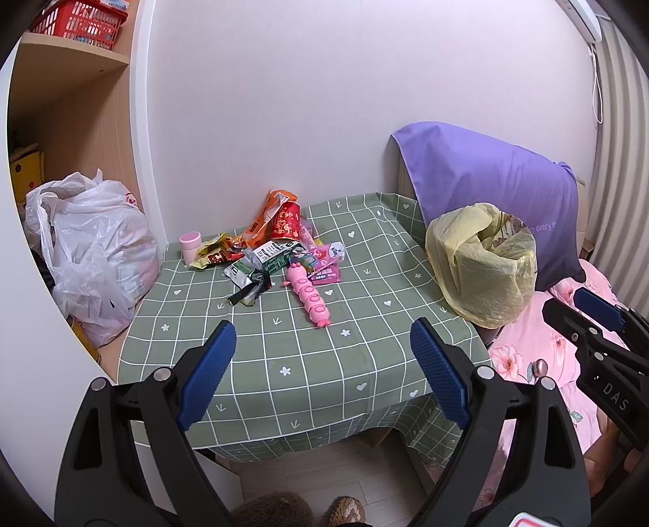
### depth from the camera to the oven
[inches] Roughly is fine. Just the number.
Not in view.

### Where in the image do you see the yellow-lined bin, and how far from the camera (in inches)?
[483, 264], 14 in

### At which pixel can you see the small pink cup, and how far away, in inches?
[191, 243], 19 in

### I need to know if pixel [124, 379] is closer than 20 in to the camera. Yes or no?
Yes.

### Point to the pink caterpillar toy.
[309, 294]

